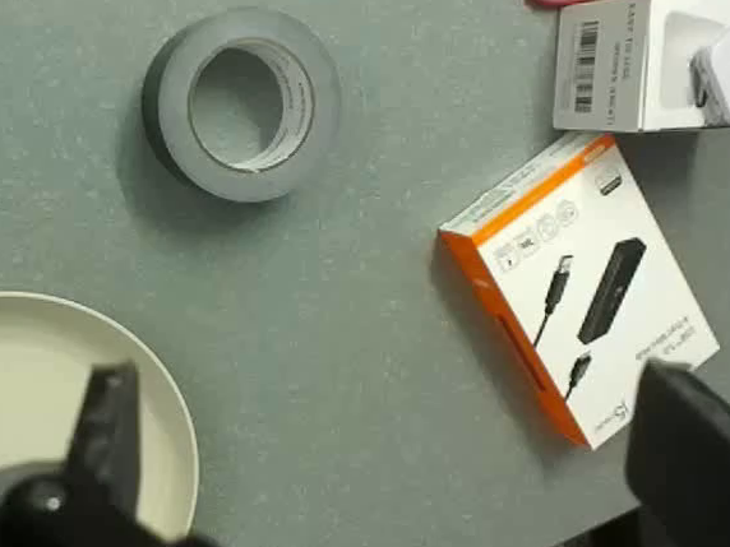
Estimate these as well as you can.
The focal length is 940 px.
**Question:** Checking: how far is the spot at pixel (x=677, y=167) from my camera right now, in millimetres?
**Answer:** 778 millimetres

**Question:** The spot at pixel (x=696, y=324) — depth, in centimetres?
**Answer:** 75.9 centimetres

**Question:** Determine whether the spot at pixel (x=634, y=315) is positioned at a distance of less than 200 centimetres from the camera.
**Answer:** yes

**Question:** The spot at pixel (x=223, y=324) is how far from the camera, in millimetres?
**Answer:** 643 millimetres

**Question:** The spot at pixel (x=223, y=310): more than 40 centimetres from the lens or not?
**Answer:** yes

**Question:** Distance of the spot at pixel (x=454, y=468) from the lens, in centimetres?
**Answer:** 74.2 centimetres

